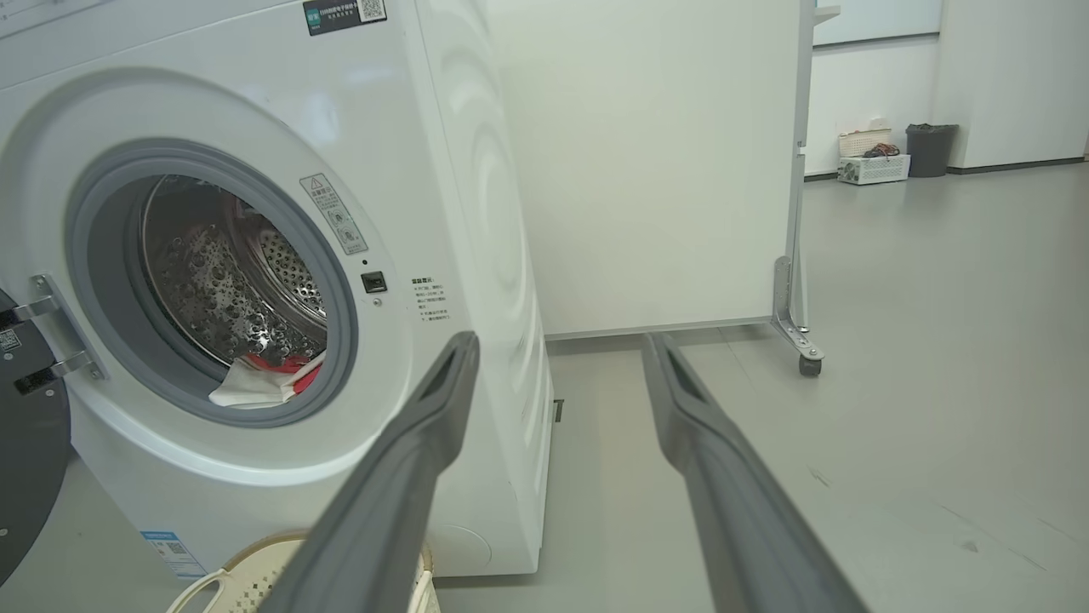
(1) Give me the width of the dark bin, please.
Solution: 0.23m
(2) Report the depth value at the dark bin.
Solution: 2.25m
(3) How much distance lies between the white crate and the dark bin, point to point?
Solution: 0.30m
